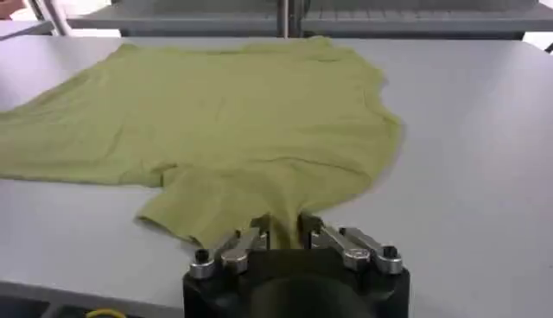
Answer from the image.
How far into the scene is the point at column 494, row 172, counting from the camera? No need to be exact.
27 centimeters
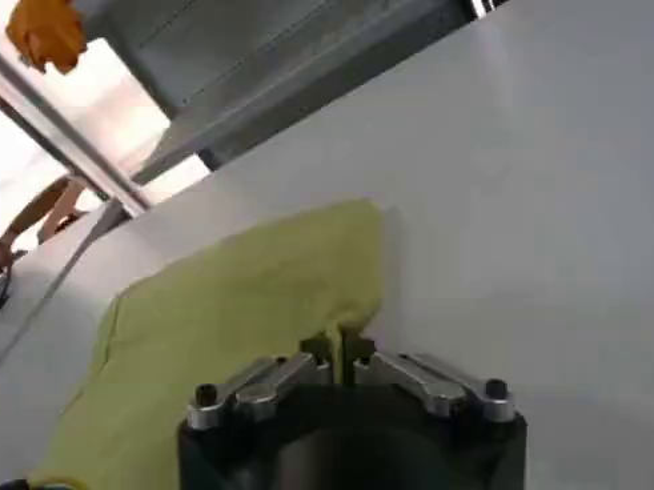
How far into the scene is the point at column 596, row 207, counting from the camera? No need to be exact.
20 centimeters
